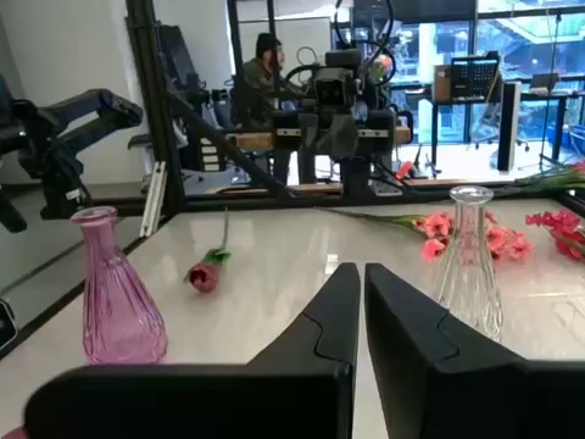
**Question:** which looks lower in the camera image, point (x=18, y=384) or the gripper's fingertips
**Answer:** point (x=18, y=384)

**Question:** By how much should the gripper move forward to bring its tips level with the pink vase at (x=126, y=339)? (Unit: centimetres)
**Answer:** 18.7

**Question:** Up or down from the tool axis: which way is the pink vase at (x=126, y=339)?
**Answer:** down

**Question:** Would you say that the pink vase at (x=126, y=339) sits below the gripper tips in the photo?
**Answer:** yes

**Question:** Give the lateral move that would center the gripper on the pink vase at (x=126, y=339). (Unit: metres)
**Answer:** left by 0.189

